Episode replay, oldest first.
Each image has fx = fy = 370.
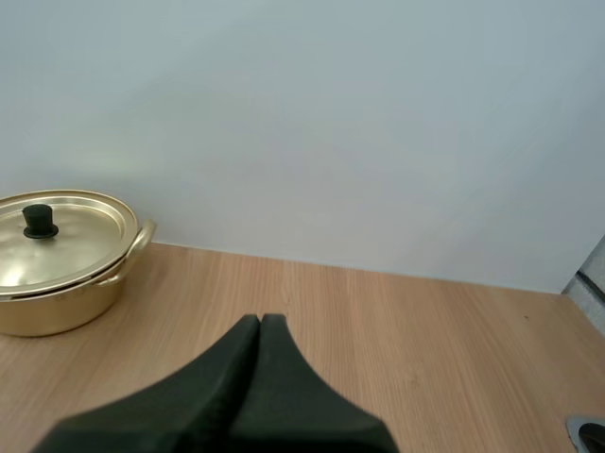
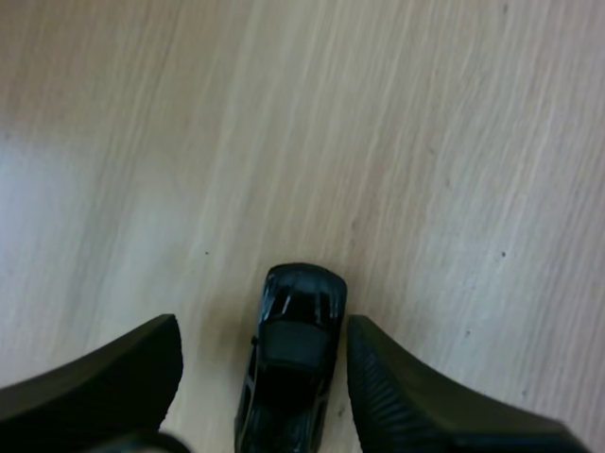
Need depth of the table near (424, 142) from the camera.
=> It's roughly 13.1 cm from the lens.
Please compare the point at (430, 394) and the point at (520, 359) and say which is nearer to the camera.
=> The closer one is the point at (430, 394).
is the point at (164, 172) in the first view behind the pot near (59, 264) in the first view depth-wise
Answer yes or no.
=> yes
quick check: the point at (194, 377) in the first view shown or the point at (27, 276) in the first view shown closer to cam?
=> the point at (194, 377) in the first view shown
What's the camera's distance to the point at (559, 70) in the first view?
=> About 36.4 cm.
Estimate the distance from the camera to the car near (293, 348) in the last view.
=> It's roughly 11.2 cm from the lens.
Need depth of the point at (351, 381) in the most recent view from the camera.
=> Close to 11.5 cm.
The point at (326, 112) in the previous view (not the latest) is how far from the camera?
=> Close to 38.6 cm.
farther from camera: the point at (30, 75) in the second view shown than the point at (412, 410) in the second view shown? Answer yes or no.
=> yes
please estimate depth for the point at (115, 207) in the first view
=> 40.3 cm, roughly.
